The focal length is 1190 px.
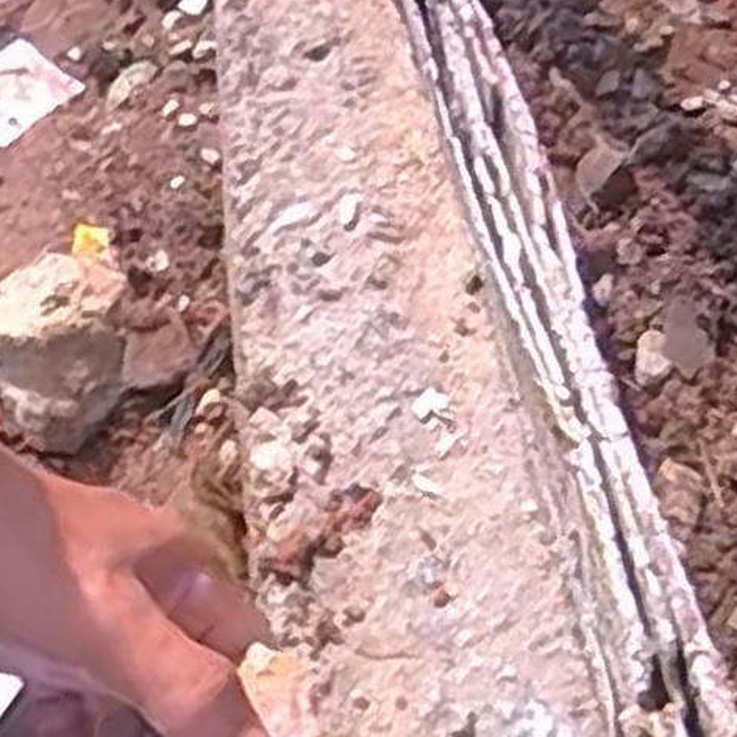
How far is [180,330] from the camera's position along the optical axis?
712 millimetres

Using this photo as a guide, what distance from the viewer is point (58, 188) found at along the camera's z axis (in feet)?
2.730

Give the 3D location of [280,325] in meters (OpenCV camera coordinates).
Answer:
(-0.040, -0.021, 0.562)

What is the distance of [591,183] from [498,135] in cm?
5.5

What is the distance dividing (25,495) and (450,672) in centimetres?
20.1

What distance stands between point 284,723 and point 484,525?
0.180m

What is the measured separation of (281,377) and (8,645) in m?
0.252

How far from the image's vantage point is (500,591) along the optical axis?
0.469m

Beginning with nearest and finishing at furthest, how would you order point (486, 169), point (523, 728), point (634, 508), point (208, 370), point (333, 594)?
1. point (634, 508)
2. point (486, 169)
3. point (523, 728)
4. point (333, 594)
5. point (208, 370)

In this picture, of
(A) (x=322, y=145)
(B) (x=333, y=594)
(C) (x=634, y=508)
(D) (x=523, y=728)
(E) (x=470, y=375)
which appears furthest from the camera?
(A) (x=322, y=145)

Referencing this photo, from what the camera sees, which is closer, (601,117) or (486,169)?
(486,169)

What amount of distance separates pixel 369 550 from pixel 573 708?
0.335ft

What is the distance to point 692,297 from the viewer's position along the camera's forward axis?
1.330 feet

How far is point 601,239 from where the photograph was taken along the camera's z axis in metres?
0.424

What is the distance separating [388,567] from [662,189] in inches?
7.22

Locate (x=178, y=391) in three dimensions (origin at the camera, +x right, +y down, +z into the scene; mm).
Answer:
(-107, 12, 701)

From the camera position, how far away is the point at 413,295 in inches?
22.00

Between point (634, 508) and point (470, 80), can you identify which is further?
point (470, 80)

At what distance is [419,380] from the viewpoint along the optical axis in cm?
53.0

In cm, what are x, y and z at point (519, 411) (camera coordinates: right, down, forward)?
(6.5, 1.8, 50.9)

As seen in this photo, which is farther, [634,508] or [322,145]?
[322,145]

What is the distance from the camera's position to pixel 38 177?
0.842 meters

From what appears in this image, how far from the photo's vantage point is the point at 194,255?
2.417ft
